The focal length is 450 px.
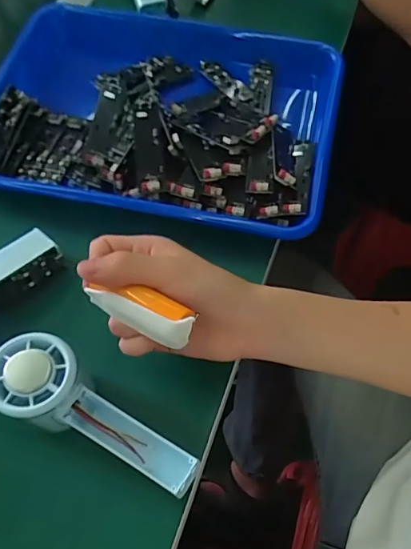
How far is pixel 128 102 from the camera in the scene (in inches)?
18.82

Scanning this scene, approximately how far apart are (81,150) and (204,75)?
16.7 centimetres

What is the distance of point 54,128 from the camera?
1.600 ft

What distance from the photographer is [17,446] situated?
1.130ft

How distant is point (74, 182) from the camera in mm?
450

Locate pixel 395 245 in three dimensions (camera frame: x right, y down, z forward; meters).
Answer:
(0.353, -0.050, 0.829)

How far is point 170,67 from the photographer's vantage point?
0.533 metres

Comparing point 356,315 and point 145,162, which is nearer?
point 356,315

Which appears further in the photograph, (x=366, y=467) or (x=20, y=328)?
(x=366, y=467)

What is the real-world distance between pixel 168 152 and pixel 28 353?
0.716 feet

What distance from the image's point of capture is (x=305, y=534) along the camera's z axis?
713mm

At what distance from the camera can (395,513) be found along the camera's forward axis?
38.4 cm

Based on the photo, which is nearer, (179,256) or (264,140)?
(179,256)

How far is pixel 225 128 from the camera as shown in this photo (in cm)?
47.1

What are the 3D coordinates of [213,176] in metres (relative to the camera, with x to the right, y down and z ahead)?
(0.009, -0.081, 0.412)

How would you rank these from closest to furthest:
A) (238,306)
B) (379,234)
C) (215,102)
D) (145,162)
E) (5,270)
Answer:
(238,306), (5,270), (145,162), (215,102), (379,234)

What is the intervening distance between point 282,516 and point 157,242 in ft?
2.328

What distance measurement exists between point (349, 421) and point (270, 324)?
297 millimetres

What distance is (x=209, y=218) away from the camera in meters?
0.400

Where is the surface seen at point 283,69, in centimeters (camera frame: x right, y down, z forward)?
(8.6, -21.3, 52.1)

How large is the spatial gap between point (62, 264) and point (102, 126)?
0.477 ft

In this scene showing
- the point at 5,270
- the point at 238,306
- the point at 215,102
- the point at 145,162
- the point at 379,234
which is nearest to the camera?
the point at 238,306

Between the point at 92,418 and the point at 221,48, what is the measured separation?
1.330 ft
